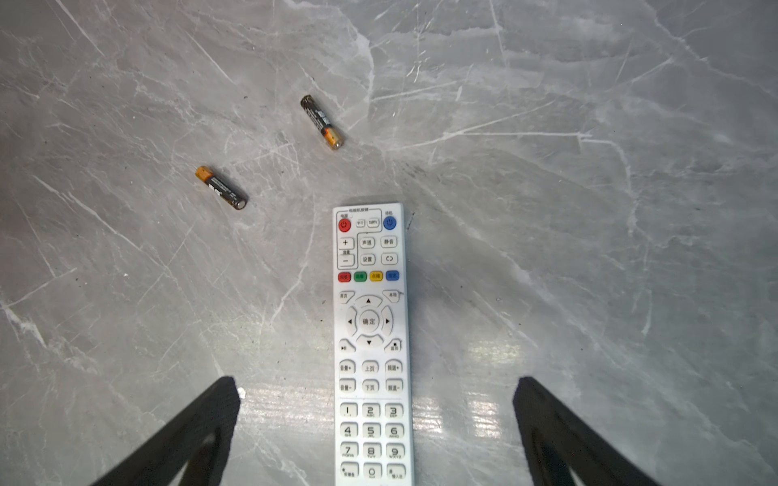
Input: You're looking through the wrist camera. How would you move to aim straight at the remote control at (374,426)?
(A) left by 2 mm / down by 84 mm (B) left by 2 mm / up by 84 mm
Output: (A)
Input: How far are you from the black-and-gold battery at (309,105)? Measure from the fingertips.
(A) 357 mm (B) 183 mm (C) 94 mm
Output: (B)
Input: How far forward must the end effector still travel before its fingertips draw even with the remote control?
(A) 37 mm (B) 60 mm (C) 23 mm
Output: (A)
